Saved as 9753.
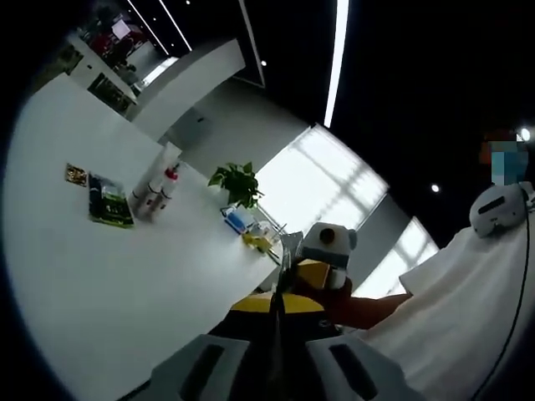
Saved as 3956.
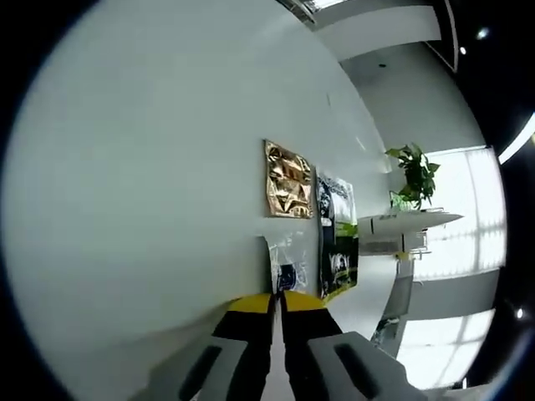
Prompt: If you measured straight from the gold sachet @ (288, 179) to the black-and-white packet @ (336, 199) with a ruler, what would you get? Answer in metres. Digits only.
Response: 0.09

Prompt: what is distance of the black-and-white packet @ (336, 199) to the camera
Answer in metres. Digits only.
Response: 0.20

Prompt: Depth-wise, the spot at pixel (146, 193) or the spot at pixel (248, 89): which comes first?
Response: spot at pixel (146, 193)

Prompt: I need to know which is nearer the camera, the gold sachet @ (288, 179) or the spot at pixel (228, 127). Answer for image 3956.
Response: spot at pixel (228, 127)

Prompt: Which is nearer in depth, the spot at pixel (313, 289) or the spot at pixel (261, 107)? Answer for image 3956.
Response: spot at pixel (261, 107)

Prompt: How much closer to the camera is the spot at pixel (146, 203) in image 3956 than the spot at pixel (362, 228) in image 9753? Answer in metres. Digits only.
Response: 2.44

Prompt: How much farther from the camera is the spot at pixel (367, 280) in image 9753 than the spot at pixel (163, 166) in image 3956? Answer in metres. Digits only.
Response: 2.29

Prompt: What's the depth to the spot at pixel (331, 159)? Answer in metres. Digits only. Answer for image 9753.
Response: 2.72

